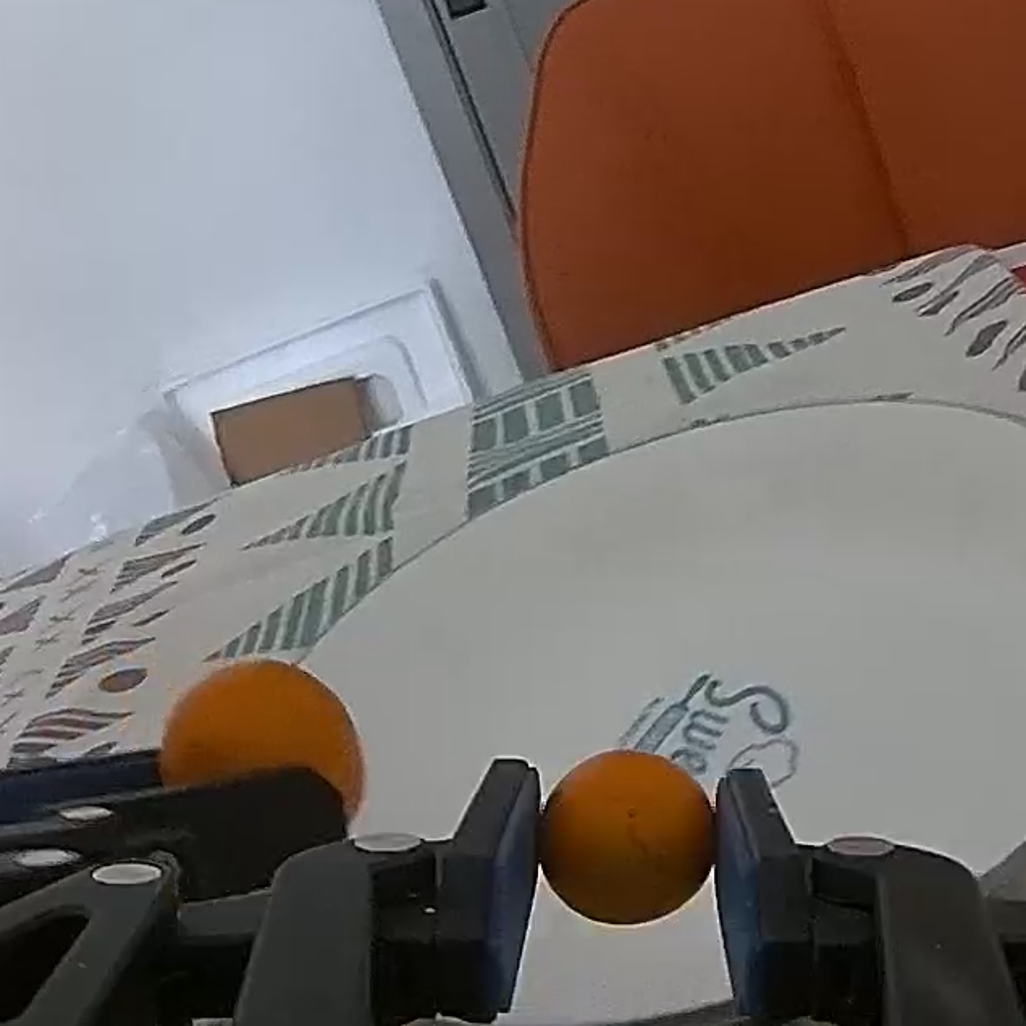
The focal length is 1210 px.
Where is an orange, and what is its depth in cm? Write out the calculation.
Pixel: (622, 832)
Edges: (626, 750), (626, 925)
Size in the image = 925 - 750 = 175 px
Physical size ≈ 1.9 cm
Distance = focal length × physical size / size in the image = 1210 × 1.9 / 175 = 13.1 cm
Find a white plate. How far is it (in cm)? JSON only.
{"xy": [892, 606], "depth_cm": 27.9}
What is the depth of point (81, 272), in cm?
166.7
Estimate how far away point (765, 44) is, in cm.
73.8
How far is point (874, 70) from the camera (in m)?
0.74
